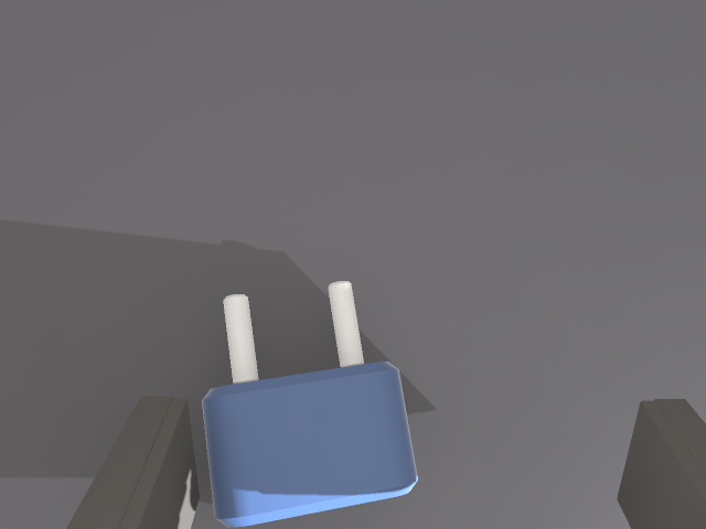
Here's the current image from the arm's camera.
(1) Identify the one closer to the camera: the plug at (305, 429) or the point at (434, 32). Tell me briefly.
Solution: Looks like the plug at (305, 429).
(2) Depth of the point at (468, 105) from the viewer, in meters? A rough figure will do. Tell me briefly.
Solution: 0.14 m from the camera.
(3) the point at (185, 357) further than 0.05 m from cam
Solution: Yes.
